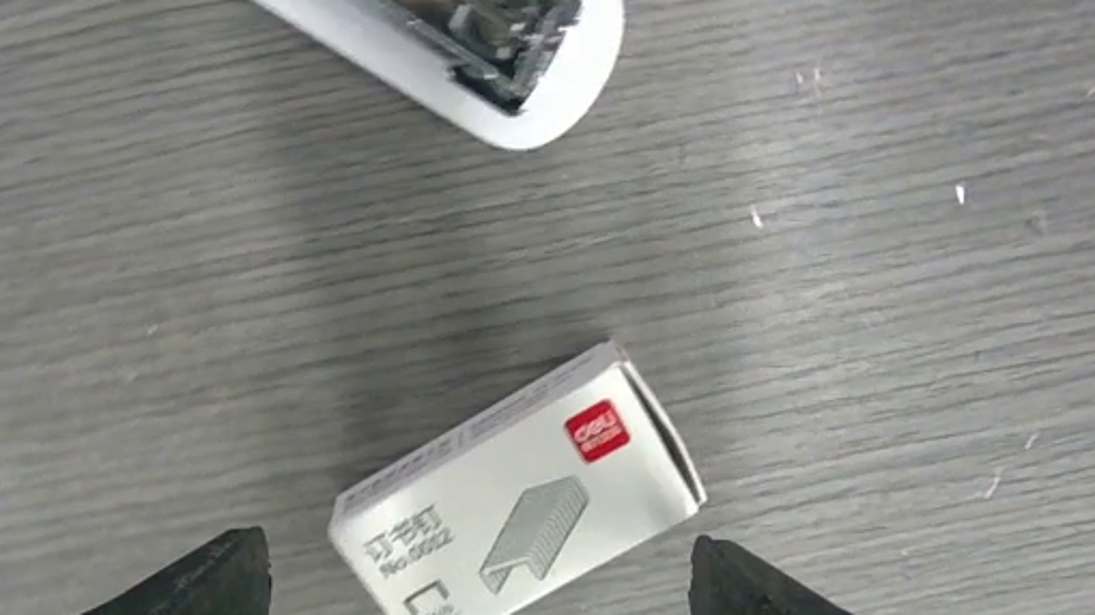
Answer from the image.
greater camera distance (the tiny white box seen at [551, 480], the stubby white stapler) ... tiny white box
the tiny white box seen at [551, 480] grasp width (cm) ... 3
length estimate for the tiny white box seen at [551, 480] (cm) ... 6
